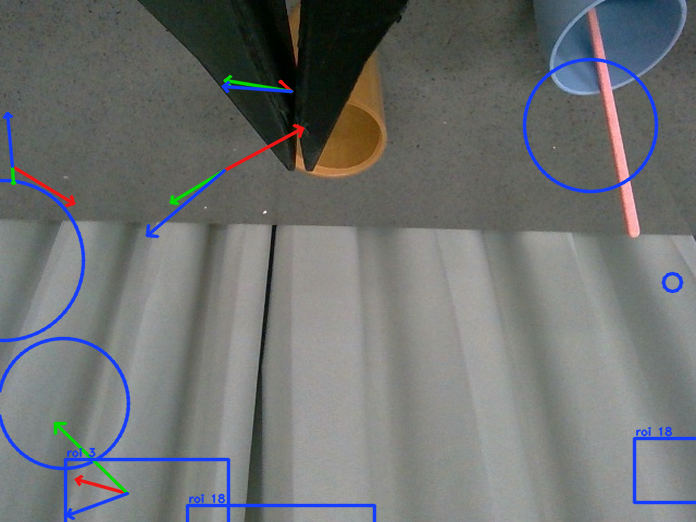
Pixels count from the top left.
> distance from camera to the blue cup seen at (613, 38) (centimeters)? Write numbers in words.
thirty-one centimetres
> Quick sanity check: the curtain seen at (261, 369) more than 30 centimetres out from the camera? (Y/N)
Y
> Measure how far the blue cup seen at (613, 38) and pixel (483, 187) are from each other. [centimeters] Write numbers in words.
twenty-seven centimetres
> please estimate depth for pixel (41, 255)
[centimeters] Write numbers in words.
sixty-three centimetres
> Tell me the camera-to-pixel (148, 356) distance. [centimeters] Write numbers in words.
fifty-three centimetres
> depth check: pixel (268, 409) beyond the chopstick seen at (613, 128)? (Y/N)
Y
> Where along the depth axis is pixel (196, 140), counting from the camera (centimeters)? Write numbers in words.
forty-nine centimetres
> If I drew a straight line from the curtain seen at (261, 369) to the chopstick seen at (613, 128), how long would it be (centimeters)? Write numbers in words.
forty-six centimetres
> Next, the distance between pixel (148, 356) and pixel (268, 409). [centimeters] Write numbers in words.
sixteen centimetres
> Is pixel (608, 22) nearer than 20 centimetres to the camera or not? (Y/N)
N
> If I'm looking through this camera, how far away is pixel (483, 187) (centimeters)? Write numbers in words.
fifty-seven centimetres
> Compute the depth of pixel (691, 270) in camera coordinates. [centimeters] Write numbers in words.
sixty-six centimetres
